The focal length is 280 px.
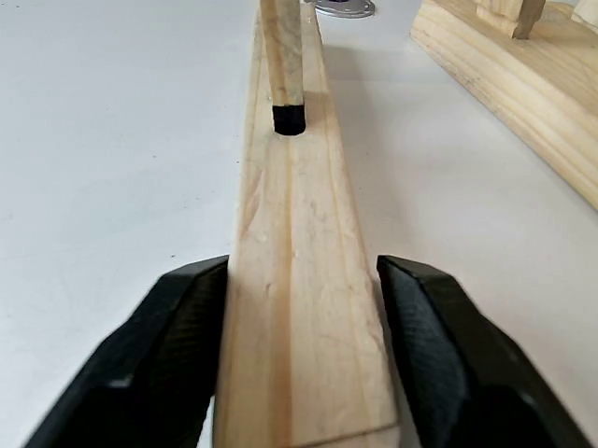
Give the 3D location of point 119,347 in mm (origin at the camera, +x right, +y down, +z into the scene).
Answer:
(-36, 20, 55)

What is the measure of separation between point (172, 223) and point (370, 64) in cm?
16.2

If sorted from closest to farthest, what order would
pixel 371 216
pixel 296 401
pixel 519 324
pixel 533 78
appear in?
pixel 296 401
pixel 519 324
pixel 371 216
pixel 533 78

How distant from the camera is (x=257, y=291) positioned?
0.07 m

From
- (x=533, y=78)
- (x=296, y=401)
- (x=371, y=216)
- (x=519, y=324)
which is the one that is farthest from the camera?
(x=533, y=78)

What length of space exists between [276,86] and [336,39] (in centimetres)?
14.1

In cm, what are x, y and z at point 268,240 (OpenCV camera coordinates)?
(-1.1, -0.1, 8.4)

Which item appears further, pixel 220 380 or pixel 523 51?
pixel 523 51

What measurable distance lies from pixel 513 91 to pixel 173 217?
17.4 cm

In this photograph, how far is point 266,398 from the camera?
0.200 ft

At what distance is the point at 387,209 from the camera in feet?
0.38

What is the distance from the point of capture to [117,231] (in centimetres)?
10.1

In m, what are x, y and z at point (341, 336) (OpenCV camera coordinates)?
(0.009, 0.022, 0.068)

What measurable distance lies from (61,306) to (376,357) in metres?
0.09

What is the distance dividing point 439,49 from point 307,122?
0.444ft

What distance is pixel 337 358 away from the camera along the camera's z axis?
6.5 centimetres

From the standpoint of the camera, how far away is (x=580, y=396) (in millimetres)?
73

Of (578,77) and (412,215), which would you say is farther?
(578,77)

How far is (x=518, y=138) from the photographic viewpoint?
0.480 feet

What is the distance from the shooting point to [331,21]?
0.22 m

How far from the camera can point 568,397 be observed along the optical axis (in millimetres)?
73

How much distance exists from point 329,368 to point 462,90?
185mm
